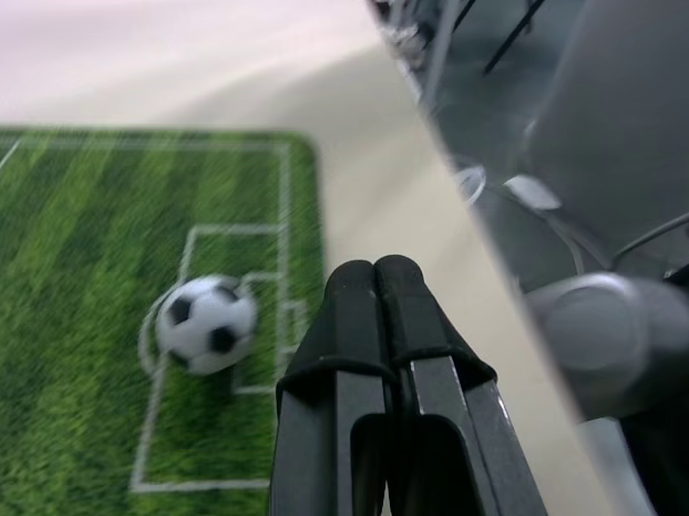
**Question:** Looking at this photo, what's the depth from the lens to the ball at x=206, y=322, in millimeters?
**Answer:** Depth: 102mm.

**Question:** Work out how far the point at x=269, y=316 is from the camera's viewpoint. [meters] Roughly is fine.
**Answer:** The depth is 0.12m.

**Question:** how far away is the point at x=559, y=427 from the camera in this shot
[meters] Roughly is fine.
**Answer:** The depth is 0.10m.

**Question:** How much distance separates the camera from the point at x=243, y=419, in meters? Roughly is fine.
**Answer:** The camera is 0.10m from the point at x=243, y=419.

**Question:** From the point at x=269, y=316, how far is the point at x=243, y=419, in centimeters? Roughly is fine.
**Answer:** Best guess: 3cm.

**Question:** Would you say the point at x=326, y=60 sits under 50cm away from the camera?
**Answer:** Yes

